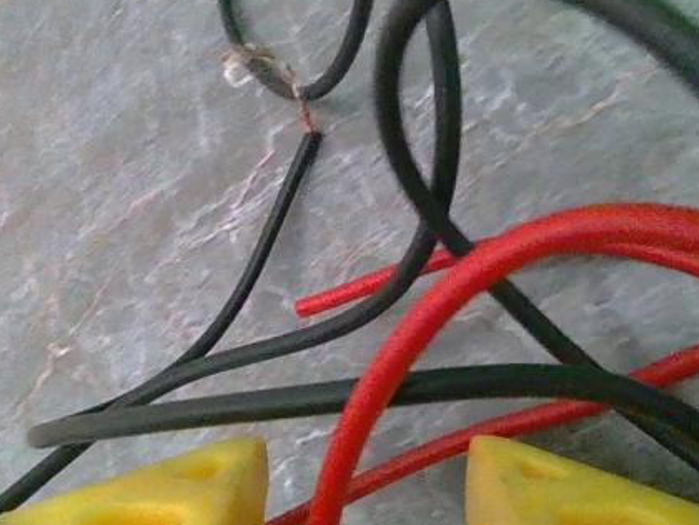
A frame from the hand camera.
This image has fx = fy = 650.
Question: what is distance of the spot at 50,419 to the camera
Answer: 0.196 m

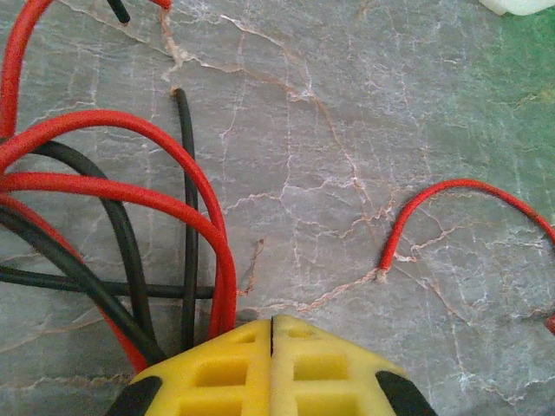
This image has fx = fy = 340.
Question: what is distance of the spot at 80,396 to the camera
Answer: 0.080 m

